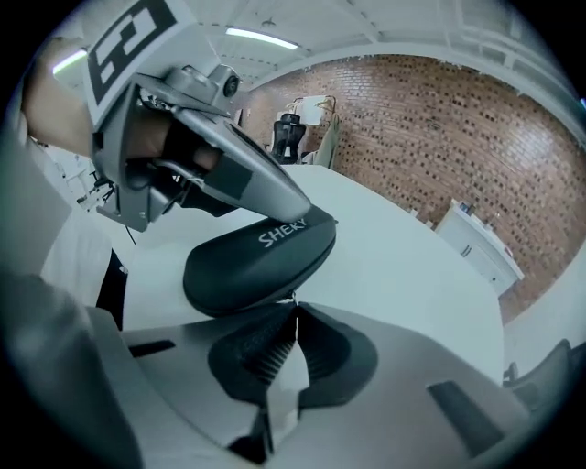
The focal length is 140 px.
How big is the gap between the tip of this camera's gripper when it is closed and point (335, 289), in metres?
0.069

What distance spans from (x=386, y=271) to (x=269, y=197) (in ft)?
0.622

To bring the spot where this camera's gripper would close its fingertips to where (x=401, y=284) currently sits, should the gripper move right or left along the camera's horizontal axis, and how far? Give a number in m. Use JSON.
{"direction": "right", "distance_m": 0.157}

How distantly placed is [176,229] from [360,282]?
0.288 meters

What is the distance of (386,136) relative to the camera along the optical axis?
143.7 centimetres

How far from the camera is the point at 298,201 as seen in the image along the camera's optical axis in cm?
11.2

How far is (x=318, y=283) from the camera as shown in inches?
6.11

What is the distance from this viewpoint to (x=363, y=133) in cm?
167.8

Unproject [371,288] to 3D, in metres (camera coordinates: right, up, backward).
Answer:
(0.095, -0.066, -0.155)

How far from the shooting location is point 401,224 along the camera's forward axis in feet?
0.944

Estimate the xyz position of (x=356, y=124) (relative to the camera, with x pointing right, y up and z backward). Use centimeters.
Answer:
(94.4, 171.3, -169.2)

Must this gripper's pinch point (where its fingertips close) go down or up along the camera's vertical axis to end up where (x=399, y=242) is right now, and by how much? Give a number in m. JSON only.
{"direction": "up", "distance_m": 0.039}

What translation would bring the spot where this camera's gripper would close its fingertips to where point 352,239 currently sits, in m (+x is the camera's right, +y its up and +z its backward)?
(0.103, 0.046, -0.117)

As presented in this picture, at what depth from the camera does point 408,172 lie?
1389 millimetres

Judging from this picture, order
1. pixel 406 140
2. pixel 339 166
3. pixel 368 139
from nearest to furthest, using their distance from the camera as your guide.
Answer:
1. pixel 406 140
2. pixel 368 139
3. pixel 339 166

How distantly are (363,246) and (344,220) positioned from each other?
73 mm

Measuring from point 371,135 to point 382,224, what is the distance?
7.039 feet

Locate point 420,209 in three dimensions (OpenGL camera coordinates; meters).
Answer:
(1.601, 0.333, -1.398)

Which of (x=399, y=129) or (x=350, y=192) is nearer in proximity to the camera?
(x=350, y=192)

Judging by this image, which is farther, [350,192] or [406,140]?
[406,140]

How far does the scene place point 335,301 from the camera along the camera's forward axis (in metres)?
0.139

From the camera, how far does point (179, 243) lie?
0.169m

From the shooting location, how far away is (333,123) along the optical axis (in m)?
1.595

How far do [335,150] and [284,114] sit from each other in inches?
37.04

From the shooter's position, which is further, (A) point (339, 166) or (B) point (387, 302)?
(A) point (339, 166)

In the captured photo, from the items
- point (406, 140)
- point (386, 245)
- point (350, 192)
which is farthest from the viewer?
point (406, 140)

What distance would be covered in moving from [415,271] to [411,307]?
7.6 cm
